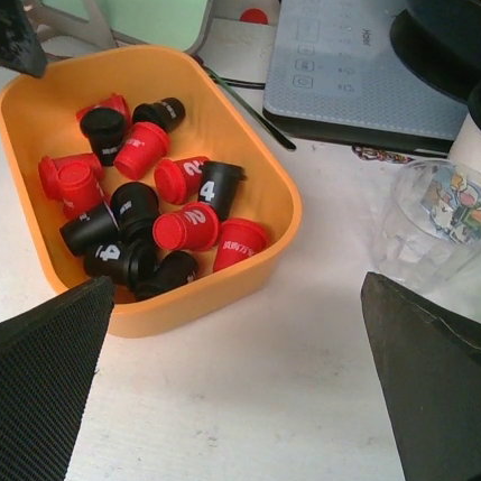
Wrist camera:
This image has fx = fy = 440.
Compare the cup and the red coffee capsule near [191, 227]: which one is farther from the gripper's fingertips? Answer: The cup
If the fingertips moved straight toward the orange storage basket near [36, 109] and could travel 70 centimeters, would they fall short of it? (yes/no) Answer: No
